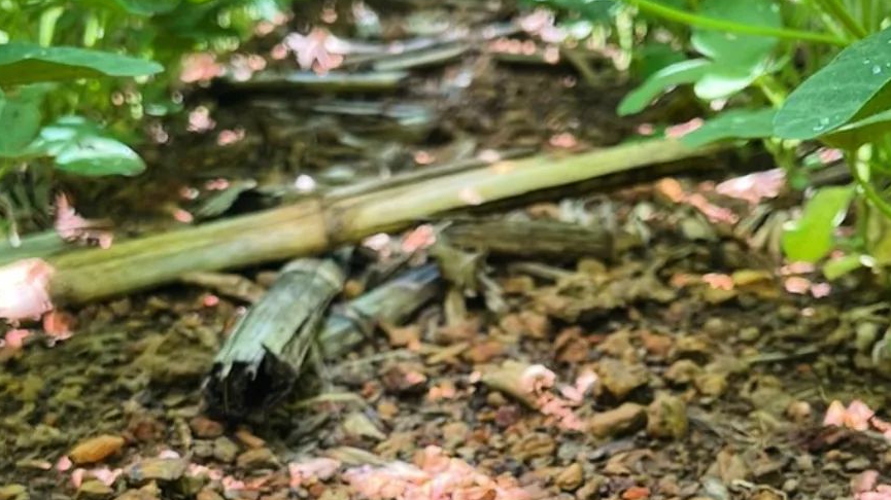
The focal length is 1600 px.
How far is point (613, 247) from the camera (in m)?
0.797
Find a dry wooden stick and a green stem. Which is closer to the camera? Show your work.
Dry wooden stick: pixel (349, 216), depth ≈ 82.6 cm
Green stem: pixel (686, 14), depth ≈ 57.4 cm
Depths: 57.4 < 82.6
Closer: green stem
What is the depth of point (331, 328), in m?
0.725
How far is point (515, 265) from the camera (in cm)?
79.8
